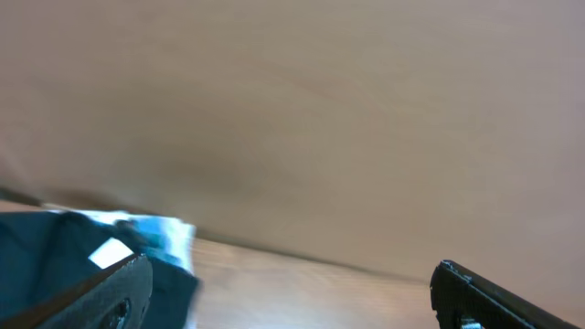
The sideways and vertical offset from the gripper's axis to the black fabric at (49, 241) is 28.9 centimeters to the left and 16.3 centimeters down.
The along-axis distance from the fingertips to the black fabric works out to 20.2 centimeters.
